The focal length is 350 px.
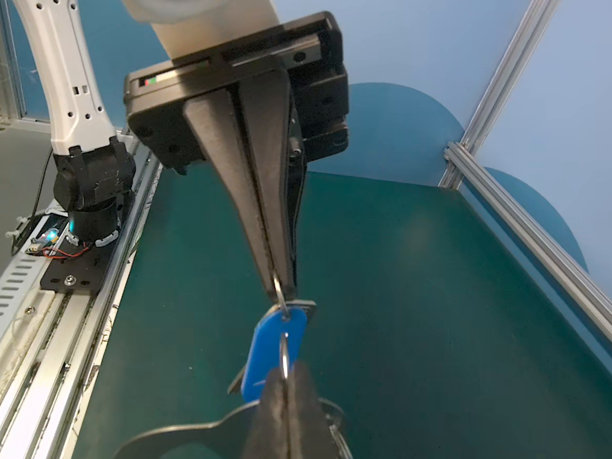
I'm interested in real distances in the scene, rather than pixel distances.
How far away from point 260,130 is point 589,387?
641 mm

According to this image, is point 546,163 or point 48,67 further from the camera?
point 546,163

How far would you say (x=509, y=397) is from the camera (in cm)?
51.3

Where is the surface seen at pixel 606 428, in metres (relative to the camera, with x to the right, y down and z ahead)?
(0.381, 0.233, 0.520)

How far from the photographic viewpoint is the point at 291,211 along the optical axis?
0.501 feet

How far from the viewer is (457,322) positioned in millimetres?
584

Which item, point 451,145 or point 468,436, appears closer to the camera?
point 468,436

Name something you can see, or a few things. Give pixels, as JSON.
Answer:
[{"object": "keys", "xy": [272, 350]}, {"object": "small split ring", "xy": [280, 300]}]

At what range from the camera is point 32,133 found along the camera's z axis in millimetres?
640

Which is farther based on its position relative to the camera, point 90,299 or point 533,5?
point 533,5

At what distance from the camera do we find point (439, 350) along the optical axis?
53.7 cm

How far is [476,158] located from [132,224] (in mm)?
784

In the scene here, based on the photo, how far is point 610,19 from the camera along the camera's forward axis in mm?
598

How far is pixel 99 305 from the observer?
0.439m

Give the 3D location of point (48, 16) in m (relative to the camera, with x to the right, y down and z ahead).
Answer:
(-0.271, -0.208, 0.324)

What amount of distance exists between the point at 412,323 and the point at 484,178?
40.4cm

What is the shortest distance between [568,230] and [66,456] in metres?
0.784

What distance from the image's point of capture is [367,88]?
771 millimetres
